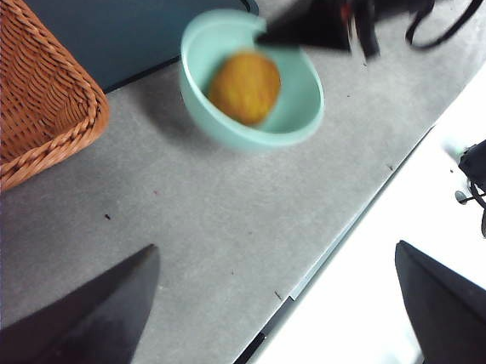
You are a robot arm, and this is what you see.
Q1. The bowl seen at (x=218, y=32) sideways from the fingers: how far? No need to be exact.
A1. 2 in left

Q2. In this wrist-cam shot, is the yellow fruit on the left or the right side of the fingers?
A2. Left

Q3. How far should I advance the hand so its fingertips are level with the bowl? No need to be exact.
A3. 10 in

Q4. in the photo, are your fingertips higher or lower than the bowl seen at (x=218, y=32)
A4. Lower

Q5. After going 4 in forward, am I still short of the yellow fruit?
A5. Yes

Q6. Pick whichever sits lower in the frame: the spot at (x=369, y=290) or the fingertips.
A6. The spot at (x=369, y=290)

